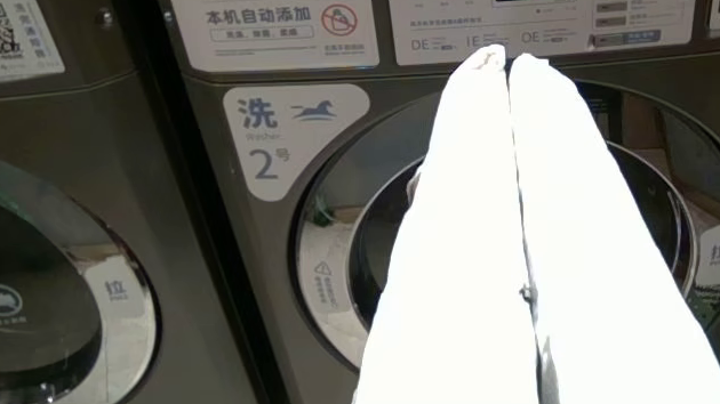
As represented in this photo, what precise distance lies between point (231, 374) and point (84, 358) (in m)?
0.197

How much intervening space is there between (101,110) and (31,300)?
339mm

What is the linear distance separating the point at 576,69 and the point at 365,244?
0.336 meters

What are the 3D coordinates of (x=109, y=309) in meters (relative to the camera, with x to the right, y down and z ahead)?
(-0.316, 0.134, 1.010)

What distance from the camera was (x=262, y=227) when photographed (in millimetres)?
897

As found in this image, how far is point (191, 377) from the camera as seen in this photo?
3.639 feet

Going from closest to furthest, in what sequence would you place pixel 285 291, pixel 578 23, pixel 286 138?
pixel 578 23 → pixel 286 138 → pixel 285 291

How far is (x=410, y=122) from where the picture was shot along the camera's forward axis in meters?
0.770

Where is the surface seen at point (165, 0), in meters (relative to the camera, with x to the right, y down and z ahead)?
(-0.182, -0.191, 0.713)

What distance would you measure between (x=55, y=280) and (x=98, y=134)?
0.829 ft

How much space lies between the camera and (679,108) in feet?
2.409

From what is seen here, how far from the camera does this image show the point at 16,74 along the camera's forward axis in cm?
78.0

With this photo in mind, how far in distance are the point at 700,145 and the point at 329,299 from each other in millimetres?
478

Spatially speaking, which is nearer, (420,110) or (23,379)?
(420,110)

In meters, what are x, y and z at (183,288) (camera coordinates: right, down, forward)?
(-0.222, 0.107, 1.002)

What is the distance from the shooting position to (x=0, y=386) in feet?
3.730

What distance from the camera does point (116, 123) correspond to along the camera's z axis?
0.828 meters

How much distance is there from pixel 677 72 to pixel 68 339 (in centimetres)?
84.3

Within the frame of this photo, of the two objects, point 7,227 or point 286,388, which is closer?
point 7,227

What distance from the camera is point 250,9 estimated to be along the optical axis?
700mm

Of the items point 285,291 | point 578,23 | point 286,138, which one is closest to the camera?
point 578,23

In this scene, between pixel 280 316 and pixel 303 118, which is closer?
pixel 303 118

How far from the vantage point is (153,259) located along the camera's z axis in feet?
3.148
